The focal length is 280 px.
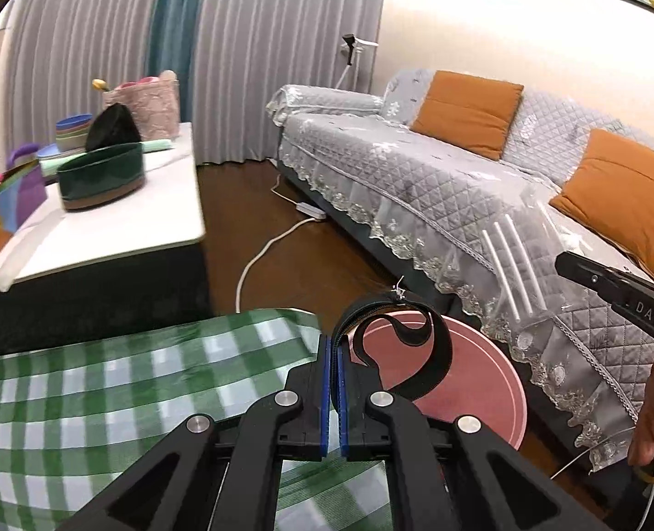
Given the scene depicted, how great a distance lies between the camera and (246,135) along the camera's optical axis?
6.163 ft

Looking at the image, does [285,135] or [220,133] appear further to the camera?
[220,133]

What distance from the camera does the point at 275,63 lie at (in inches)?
64.23

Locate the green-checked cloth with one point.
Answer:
[105,409]

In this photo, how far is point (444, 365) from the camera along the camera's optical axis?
116mm

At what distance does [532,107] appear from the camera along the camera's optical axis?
831mm

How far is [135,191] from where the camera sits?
31.1cm

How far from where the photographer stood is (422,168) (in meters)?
0.648

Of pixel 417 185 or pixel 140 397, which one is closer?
pixel 140 397

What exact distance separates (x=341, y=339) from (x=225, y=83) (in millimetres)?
2080

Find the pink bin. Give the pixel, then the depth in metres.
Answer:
[495, 386], 0.311 metres

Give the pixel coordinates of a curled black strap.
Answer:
[408, 340]

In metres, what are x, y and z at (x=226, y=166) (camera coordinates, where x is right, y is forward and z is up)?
(-0.733, 1.885, 0.726)

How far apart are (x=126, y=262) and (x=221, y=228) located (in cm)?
93.9

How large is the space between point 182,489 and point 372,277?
89.9 centimetres

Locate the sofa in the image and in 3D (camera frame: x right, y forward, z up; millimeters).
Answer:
[426,166], at (245, 639, 246)

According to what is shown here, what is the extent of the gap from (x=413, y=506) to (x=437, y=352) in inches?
3.47

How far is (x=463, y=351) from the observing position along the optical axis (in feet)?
1.192

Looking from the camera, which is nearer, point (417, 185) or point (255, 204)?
point (417, 185)

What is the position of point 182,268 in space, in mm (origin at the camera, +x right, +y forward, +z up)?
(-133, 235, -2)

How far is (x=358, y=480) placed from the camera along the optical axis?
6.34 inches
